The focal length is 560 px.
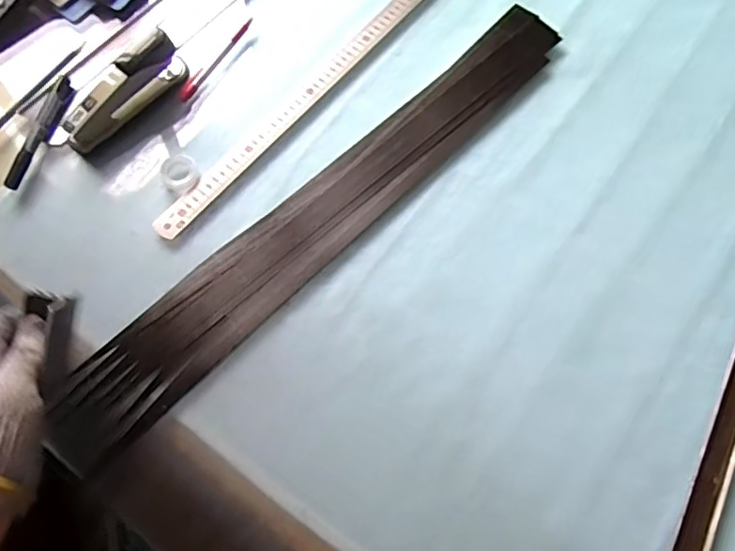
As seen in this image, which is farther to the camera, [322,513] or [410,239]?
[410,239]

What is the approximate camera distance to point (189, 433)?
47.1 cm

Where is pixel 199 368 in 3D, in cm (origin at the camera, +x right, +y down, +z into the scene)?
(-15.3, 8.5, 49.1)

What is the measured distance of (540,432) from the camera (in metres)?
0.51

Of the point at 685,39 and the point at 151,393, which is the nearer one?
the point at 151,393

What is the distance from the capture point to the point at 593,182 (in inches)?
24.19

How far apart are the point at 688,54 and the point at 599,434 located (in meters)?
0.47

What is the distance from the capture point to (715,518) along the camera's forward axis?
18.99 inches

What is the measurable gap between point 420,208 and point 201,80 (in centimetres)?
27.4

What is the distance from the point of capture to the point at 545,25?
673 mm

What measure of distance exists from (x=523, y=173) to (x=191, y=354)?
15.28 inches

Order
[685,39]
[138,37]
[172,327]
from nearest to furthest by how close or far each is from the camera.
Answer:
[172,327] → [138,37] → [685,39]

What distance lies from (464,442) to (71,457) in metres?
0.34

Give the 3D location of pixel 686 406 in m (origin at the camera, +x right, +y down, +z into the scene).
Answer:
(0.287, 0.120, 0.530)

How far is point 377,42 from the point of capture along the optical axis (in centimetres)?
65.1

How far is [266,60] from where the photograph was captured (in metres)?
0.60

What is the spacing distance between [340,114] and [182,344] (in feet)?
0.98

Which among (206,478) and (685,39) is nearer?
(206,478)

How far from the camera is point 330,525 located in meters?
0.46

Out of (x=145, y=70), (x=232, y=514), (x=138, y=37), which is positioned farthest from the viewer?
(x=138, y=37)

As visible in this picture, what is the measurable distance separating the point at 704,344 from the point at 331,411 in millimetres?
360

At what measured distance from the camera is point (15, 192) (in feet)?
1.77

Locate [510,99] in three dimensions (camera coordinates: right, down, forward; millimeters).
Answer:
(157, -196, 640)
